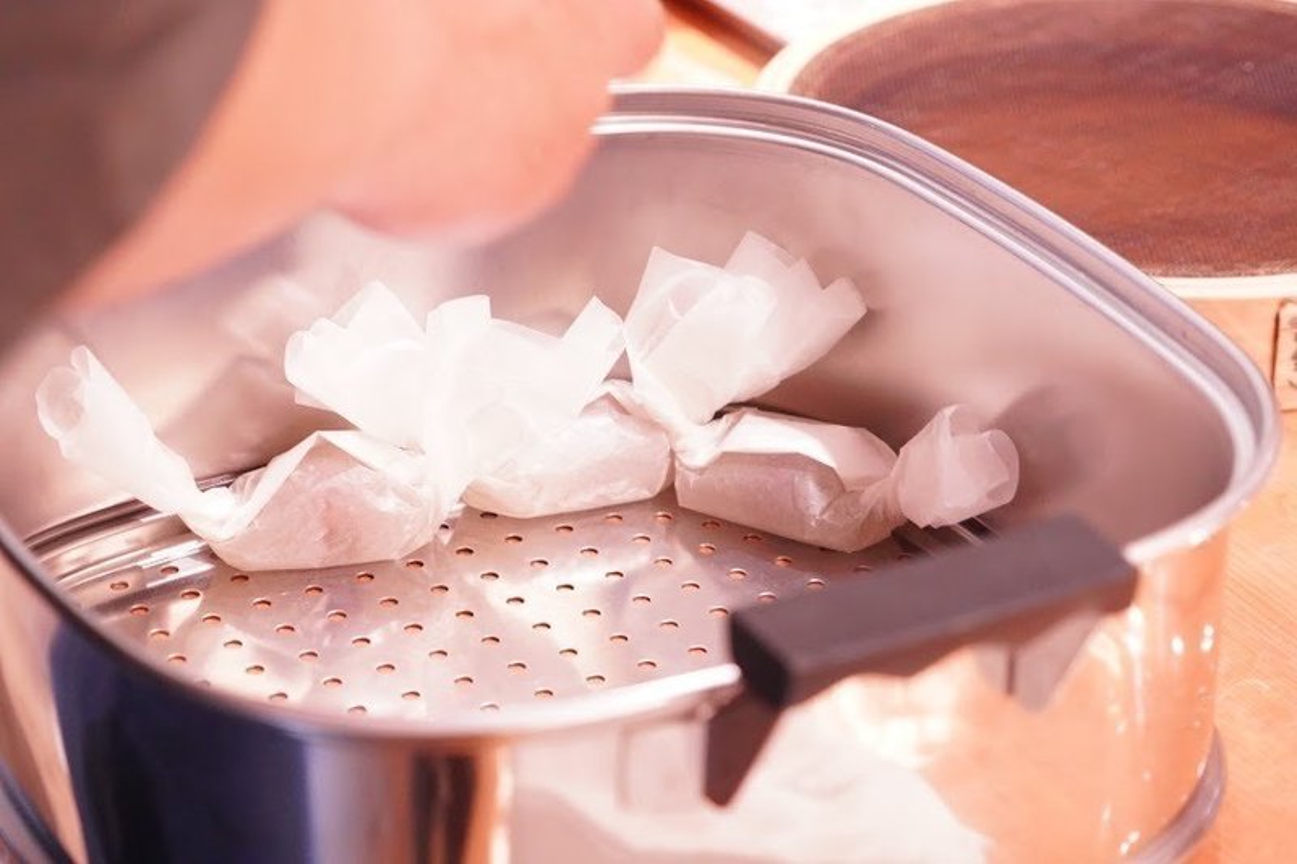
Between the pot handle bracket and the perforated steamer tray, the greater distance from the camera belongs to the perforated steamer tray.
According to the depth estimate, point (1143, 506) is 65.0 cm from the camera.
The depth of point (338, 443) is 70.9 cm.
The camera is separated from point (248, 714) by 51.8 cm.
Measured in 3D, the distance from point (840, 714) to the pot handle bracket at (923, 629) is 2.8 cm.
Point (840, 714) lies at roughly 52.8 cm from the camera.
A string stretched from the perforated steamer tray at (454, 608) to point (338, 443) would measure 5.6 cm.
